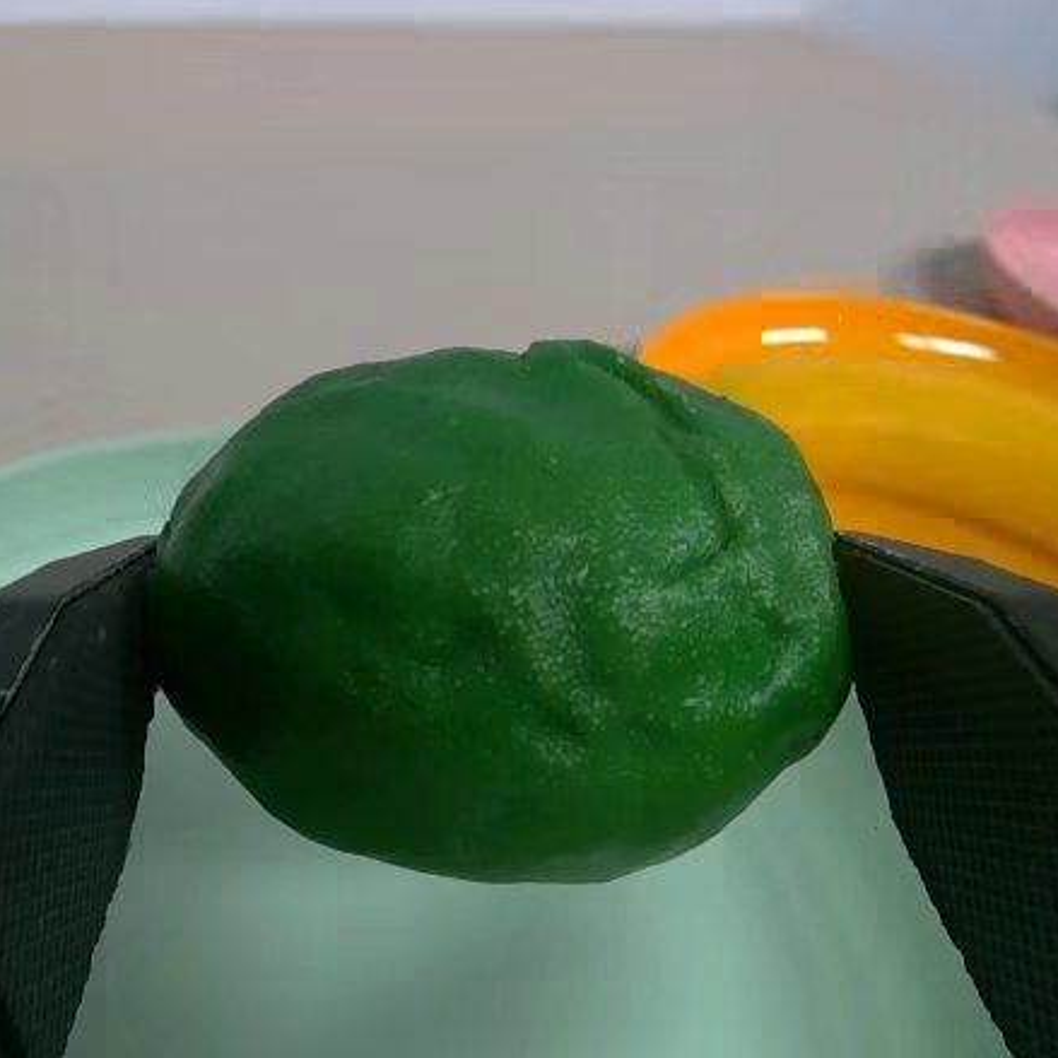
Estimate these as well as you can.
[INFO] object width the green fruit: 64 mm
